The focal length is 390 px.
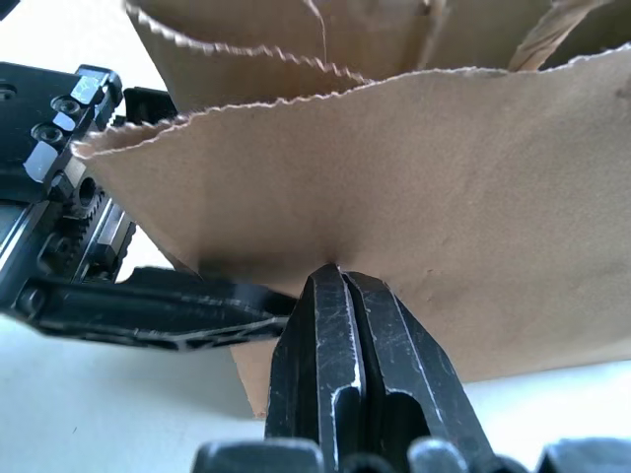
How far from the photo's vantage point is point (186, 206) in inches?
3.18

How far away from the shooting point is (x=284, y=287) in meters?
0.104

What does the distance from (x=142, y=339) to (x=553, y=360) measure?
14.4 cm

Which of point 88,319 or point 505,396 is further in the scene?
point 505,396

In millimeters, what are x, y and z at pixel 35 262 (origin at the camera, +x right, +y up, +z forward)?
(-66, -6, 93)

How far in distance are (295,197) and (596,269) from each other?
8.5cm

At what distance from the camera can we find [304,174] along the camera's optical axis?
0.077 meters

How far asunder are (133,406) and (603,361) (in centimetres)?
19.0

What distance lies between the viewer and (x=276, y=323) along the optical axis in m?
0.093

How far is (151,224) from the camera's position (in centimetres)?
8.4

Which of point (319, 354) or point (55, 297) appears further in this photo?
point (55, 297)

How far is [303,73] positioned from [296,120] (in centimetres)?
1.3

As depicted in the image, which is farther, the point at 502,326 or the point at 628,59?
the point at 502,326

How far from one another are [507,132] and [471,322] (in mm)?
65

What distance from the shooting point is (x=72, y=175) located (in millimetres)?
100

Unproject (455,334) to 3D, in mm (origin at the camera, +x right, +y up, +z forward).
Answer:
(45, -31, 121)

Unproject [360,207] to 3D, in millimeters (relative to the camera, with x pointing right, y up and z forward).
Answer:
(11, 6, 85)

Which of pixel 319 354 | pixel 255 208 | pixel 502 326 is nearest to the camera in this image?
pixel 319 354

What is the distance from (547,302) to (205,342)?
0.097 meters

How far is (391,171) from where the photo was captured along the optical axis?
0.077 m

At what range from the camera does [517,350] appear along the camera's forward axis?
131mm

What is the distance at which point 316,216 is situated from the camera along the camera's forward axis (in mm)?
87

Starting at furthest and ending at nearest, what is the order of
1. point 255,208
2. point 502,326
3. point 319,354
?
point 502,326, point 255,208, point 319,354
